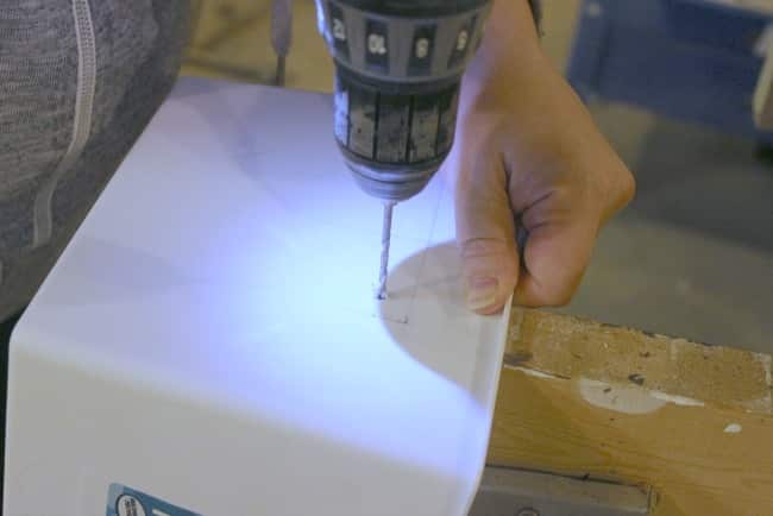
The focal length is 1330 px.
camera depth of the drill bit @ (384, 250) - 55 cm.
